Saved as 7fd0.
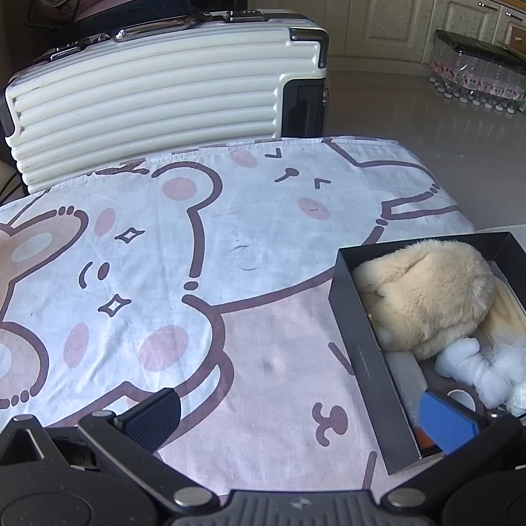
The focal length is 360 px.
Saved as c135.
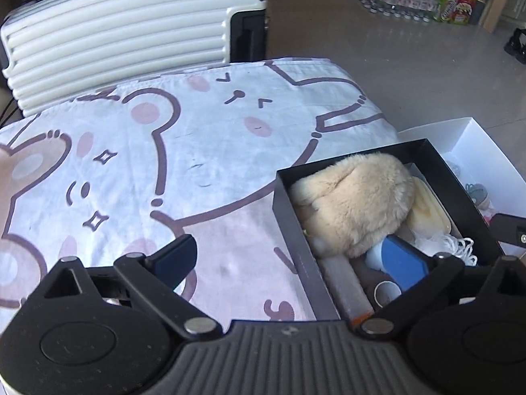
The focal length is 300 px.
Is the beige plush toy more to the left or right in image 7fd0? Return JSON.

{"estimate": "right"}

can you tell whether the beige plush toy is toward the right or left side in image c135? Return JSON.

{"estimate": "right"}

